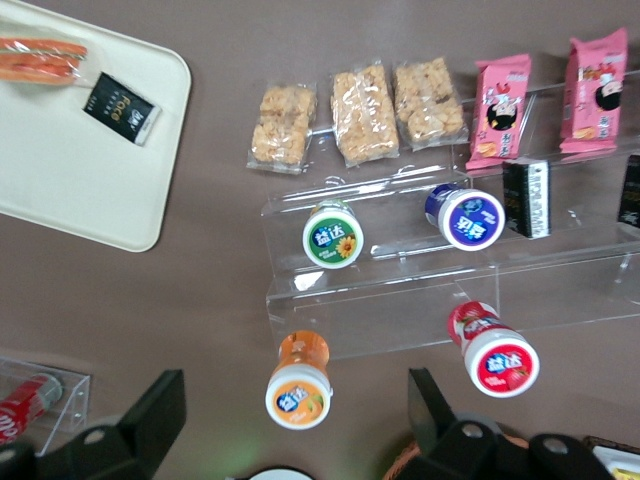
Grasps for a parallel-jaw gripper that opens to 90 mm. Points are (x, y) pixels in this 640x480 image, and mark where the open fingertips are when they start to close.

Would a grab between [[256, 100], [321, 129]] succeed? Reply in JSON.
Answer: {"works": true}

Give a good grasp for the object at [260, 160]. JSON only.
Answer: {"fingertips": [[250, 119], [321, 135]]}

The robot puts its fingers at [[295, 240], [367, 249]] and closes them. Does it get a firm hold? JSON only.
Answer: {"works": true}

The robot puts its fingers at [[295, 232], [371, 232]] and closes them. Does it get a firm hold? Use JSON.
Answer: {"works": true}

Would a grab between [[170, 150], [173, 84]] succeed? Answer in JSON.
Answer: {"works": false, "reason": "misses"}

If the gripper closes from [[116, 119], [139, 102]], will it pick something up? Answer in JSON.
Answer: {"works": false, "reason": "too_narrow"}

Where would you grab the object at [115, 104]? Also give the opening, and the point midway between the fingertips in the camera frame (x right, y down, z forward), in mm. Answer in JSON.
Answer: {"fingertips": [[113, 135], [140, 83]], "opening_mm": 75, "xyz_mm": [-249, -165, 482]}

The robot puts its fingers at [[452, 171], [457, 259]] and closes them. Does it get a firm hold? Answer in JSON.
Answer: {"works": true}

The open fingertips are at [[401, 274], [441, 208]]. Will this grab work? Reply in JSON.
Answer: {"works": false, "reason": "finger_hits_object"}

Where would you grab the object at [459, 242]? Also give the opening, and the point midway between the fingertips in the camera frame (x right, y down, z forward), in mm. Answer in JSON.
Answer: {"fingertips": [[443, 250], [483, 181]], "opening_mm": 75, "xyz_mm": [134, -24, 371]}

